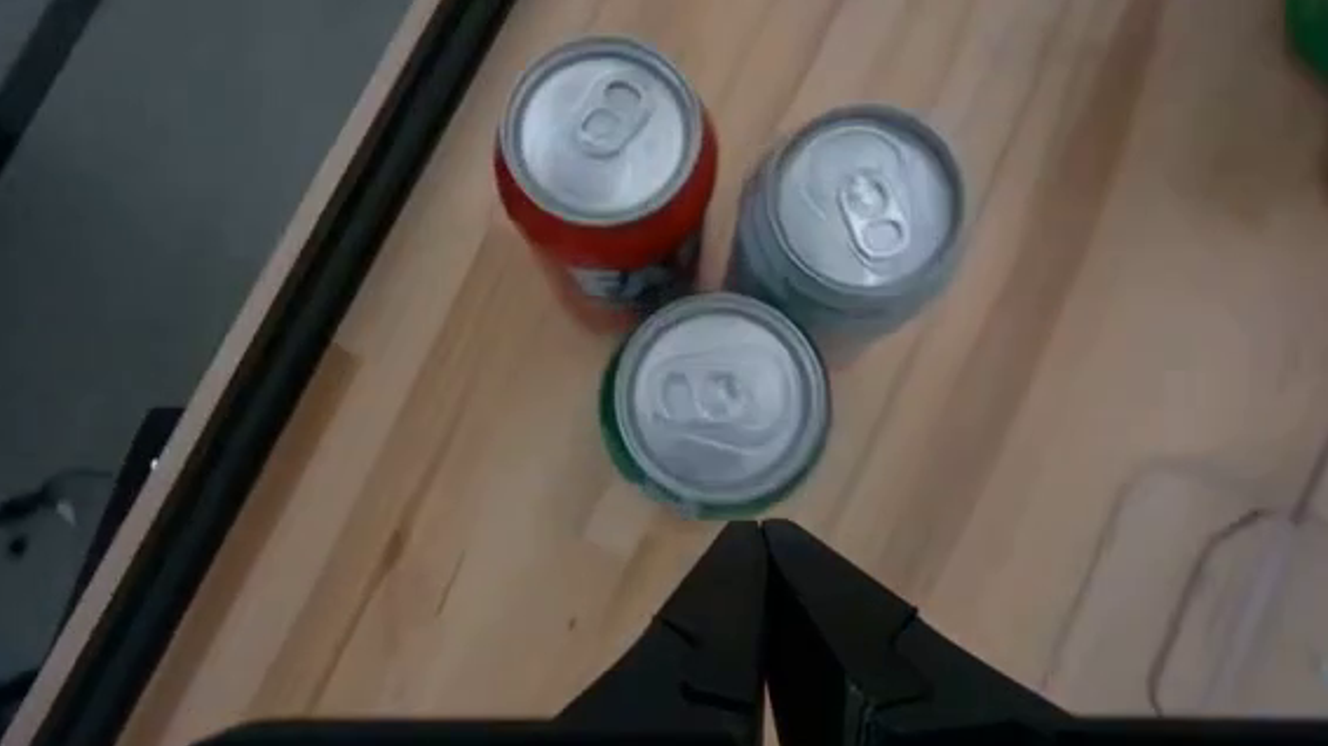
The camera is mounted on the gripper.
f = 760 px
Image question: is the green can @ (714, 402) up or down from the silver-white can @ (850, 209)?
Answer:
down
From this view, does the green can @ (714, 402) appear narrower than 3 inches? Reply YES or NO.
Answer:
YES
